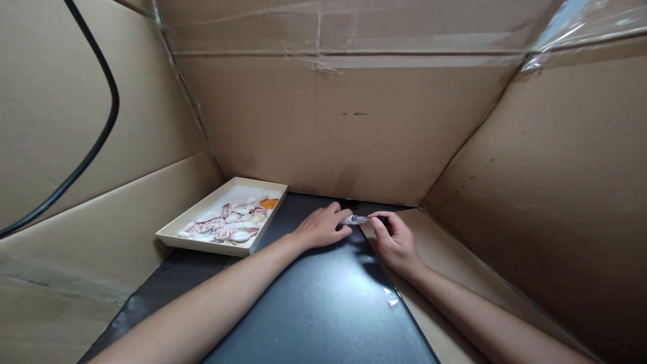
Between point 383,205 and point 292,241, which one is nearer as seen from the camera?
point 292,241

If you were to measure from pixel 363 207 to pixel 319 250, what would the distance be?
23.0 centimetres

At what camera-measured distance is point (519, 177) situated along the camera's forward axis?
0.792ft

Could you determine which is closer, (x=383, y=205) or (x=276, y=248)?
(x=276, y=248)

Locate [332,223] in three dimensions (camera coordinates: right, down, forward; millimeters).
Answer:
(27, 111, 311)

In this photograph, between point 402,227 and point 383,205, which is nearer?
point 402,227

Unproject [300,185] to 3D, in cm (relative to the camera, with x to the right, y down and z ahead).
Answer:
(-5.2, 1.8, 45.7)

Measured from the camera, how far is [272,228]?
38.6cm

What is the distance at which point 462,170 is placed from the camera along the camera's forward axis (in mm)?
319

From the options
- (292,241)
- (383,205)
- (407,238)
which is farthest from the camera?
(383,205)

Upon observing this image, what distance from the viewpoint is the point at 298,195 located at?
0.497 metres

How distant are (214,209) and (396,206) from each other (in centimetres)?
48.3

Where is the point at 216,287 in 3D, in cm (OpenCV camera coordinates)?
(-12.7, 17.5, 19.6)

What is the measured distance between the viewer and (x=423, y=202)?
0.419 meters

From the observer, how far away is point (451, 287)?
0.212m

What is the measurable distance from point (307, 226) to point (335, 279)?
0.396 ft

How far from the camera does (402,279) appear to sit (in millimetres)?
246

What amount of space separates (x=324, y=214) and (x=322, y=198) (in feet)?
0.542

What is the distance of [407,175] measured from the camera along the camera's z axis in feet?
1.244

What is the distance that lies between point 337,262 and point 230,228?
233 millimetres

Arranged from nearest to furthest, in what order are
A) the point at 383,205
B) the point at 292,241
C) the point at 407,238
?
the point at 407,238
the point at 292,241
the point at 383,205

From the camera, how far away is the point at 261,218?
37.6 centimetres

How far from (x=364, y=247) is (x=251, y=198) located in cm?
32.5
